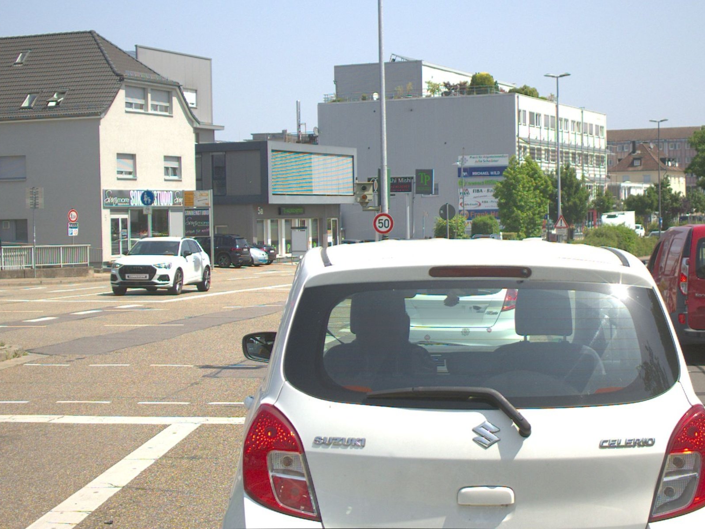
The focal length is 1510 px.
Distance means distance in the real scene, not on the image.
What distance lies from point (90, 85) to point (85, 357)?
59710 mm

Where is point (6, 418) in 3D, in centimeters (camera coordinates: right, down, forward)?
(-298, 131, 1300)

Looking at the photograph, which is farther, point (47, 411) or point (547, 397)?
point (47, 411)

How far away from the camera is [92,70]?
78.3m

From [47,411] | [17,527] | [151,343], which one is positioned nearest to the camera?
[17,527]

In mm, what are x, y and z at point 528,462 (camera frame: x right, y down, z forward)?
(507, 565, 4338)

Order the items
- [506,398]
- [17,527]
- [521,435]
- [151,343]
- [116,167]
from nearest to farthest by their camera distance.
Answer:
[521,435], [506,398], [17,527], [151,343], [116,167]

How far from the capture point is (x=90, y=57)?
261 feet

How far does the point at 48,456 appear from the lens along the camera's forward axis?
1076cm

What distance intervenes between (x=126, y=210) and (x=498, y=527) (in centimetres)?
7323

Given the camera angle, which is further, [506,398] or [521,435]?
[506,398]

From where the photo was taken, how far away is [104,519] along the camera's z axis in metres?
8.29

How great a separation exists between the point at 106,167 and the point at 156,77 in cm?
603

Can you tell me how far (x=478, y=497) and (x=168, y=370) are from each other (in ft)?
44.1

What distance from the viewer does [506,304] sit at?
4.54 metres

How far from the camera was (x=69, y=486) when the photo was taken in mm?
9343

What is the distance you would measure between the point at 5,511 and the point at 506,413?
4825 mm

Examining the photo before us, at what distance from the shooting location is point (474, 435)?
4380 millimetres

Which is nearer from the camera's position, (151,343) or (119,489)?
(119,489)

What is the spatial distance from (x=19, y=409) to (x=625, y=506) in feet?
32.8

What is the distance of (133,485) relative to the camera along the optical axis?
947cm

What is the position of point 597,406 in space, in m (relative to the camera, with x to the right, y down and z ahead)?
(0.77, 0.44, 4.73)

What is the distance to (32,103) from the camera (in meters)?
78.0
